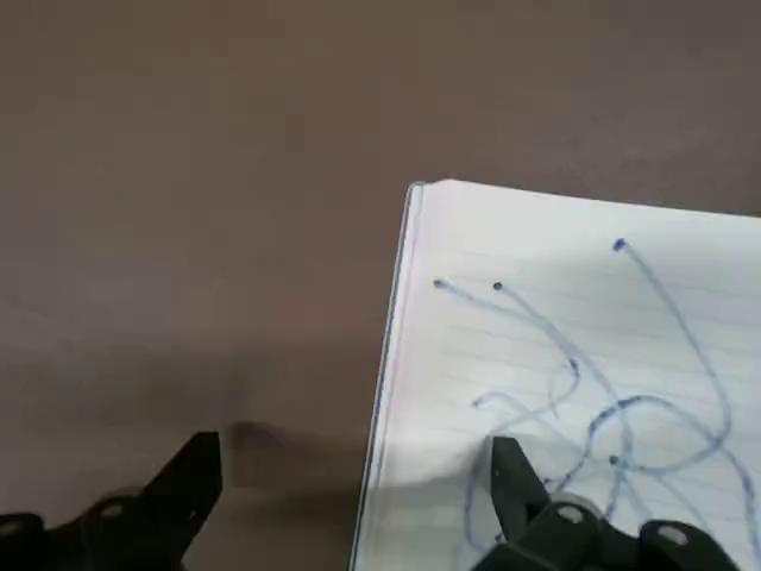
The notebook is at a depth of 0.143 m.
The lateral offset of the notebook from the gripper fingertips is 0.072 m right.
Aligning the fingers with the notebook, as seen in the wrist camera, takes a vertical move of 0.040 m up.
